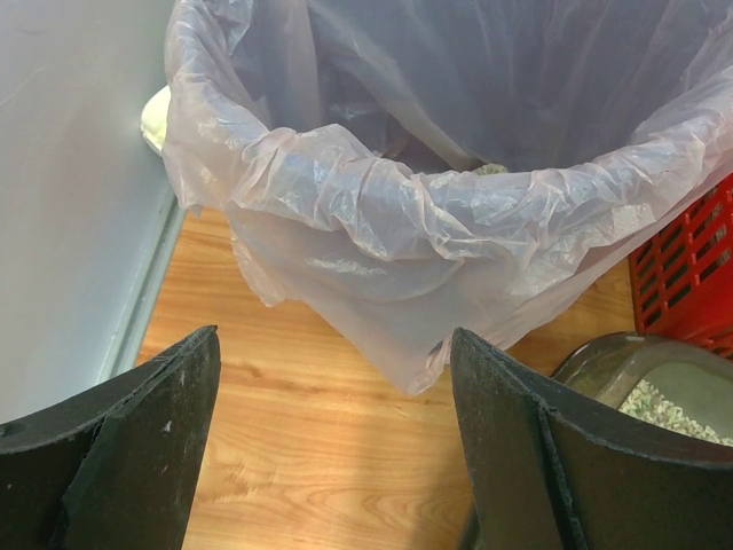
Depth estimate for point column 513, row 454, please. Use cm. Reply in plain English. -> The depth of point column 513, row 454 is 9.8 centimetres.
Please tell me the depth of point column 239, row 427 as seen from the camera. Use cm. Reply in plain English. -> Point column 239, row 427 sits 40.4 centimetres from the camera.
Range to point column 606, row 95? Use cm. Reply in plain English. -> The depth at point column 606, row 95 is 30.4 centimetres.
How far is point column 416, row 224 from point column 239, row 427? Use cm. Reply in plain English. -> The distance separating point column 416, row 224 and point column 239, row 427 is roughly 31.2 centimetres.
